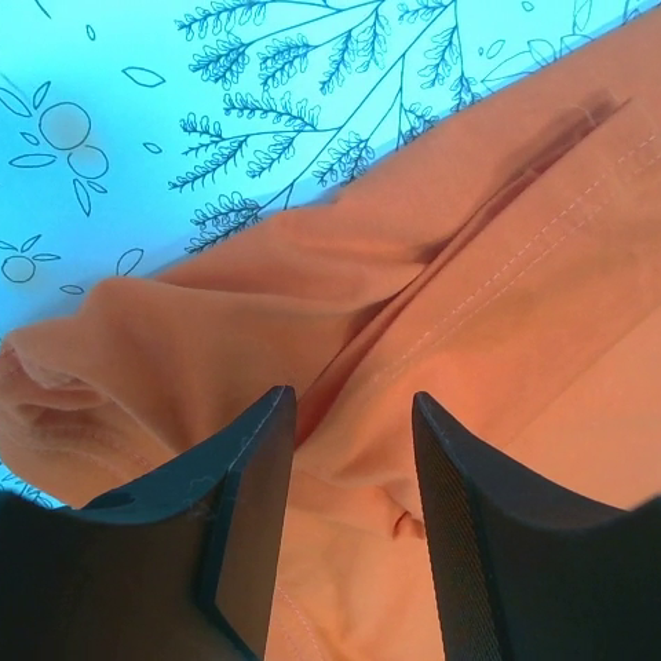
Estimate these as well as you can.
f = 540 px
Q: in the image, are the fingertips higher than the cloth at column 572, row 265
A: no
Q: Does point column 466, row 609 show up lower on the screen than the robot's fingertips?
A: yes
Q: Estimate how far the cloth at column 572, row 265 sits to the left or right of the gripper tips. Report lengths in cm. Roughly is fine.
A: 7 cm to the right
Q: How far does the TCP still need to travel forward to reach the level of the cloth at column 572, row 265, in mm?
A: 47 mm
